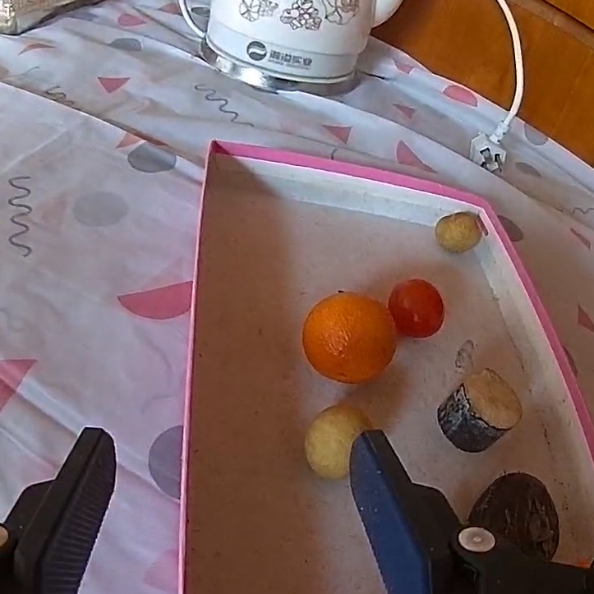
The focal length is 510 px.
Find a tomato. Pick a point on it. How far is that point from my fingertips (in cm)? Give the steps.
Where the fingertips would meet: pixel (229, 437), depth: about 13.1 cm
Tomato: pixel (415, 301), depth: about 23.1 cm
Forward = object depth - fingertip depth = 23.1 - 13.1 = 10.0 cm
Right of the fingertips: about 8.9 cm
Down from the fingertips: about -3.7 cm
Straight-line distance = sqrt(forward^2 + right^2 + down^2) = sqrt(10.0^2 + 8.9^2 + (-3.7)^2) = 13.9 cm
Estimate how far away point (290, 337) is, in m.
0.230
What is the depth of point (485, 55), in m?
0.437
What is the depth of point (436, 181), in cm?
34.9
